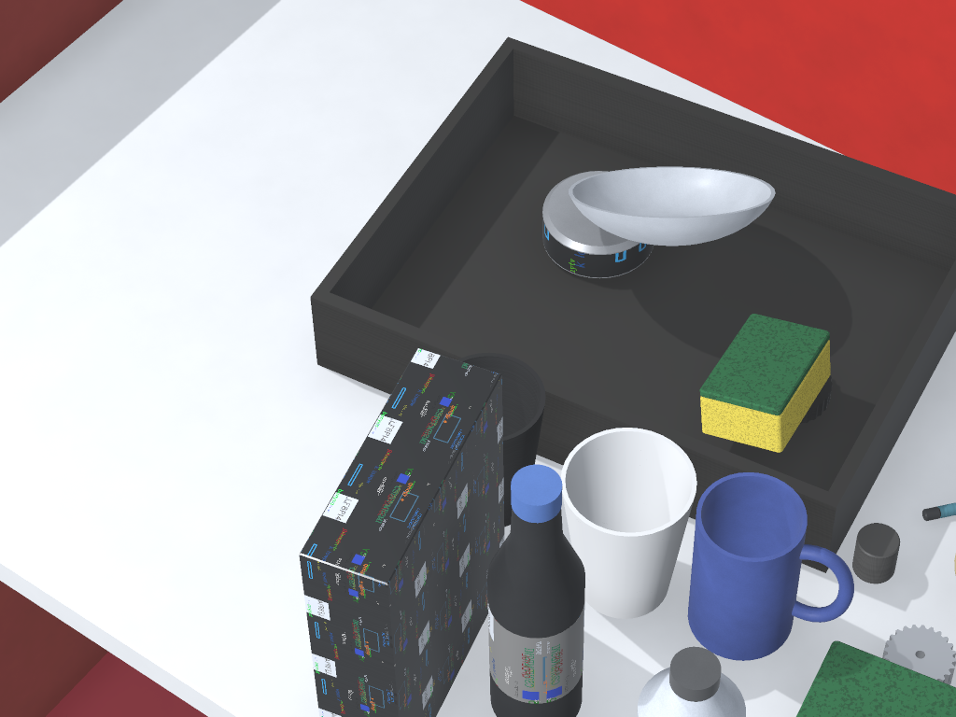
Please report the distance between the lens and the box at (408, 545). Reply in plain English.
Answer: From the viewpoint of this photo, the box at (408, 545) is 1.43 meters away.
Which is at a greater distance from the camera, the cylinder at (876, 553) or the surface at (845, 145)? Reply in plain English.
Answer: Between the cylinder at (876, 553) and the surface at (845, 145), the one lying at greater depth is the surface at (845, 145).
In this picture, how far from the camera is the surface at (840, 393)? Reply in plain English.
Answer: In camera coordinates, the surface at (840, 393) has a depth of 1.77 meters.
how far between the cylinder at (876, 553) and the gear at (922, 653)
Reply in plain English.
Answer: As the crow flies, the cylinder at (876, 553) to the gear at (922, 653) is 0.08 meters.
Give me the direct distance from the box at (408, 545) to the sponge at (766, 382). Reply in plain English.
Answer: The distance from the box at (408, 545) to the sponge at (766, 382) is 0.37 meters.
Give me the depth of the sponge at (766, 382). Reply in plain English.
Answer: The sponge at (766, 382) has a depth from the camera of 1.69 meters.
How far away does the gear at (922, 653) sit from the point where this was shot? Reply in plain English.
Answer: Seen from the camera, the gear at (922, 653) lies at a depth of 1.61 meters.
From the camera, how far is the surface at (572, 348)? Reply in plain English.
Answer: Looking through the camera, the surface at (572, 348) is about 1.80 meters away.
